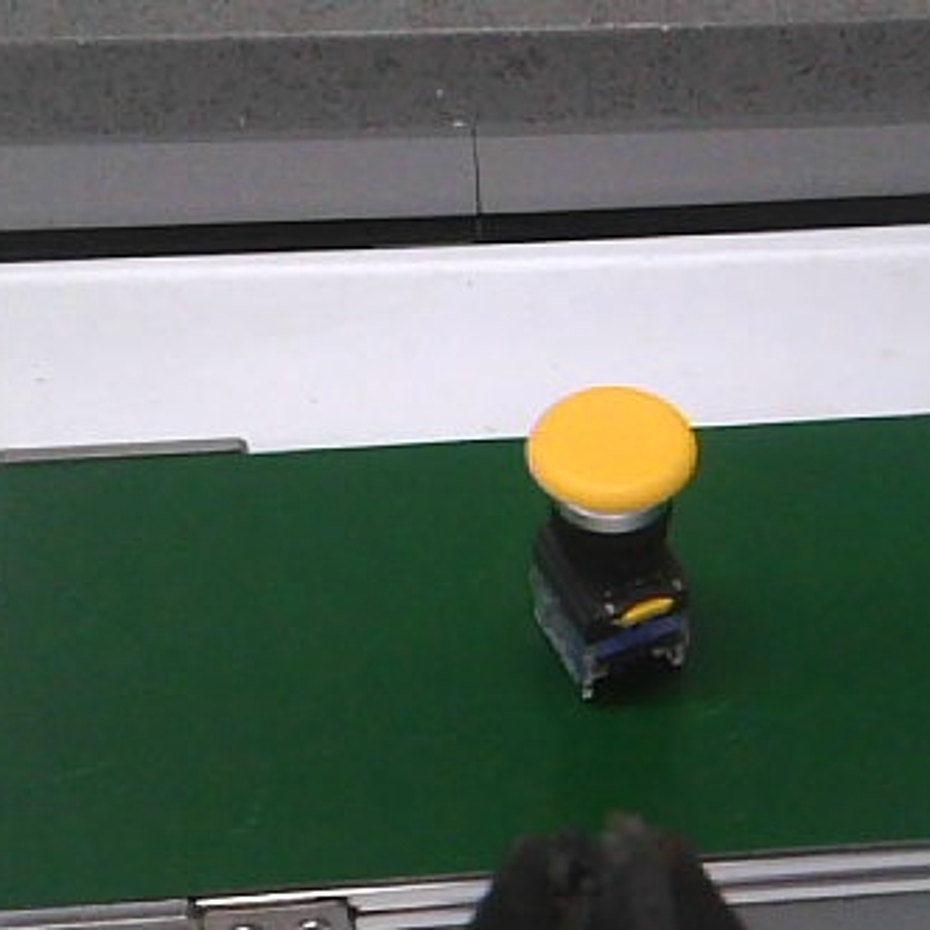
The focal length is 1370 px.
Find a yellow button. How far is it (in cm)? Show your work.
Location: (612, 449)
Edge pixels: (528, 449), (696, 449)
Size in pixels = 696 - 528 = 168 px
Real size ≈ 3.9 cm
Depth = focal length · real size / size in pixels = 1370 · 3.9 / 168 = 31.8 cm
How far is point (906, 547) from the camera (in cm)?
39.8
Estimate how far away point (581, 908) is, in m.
0.096
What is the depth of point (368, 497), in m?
0.408
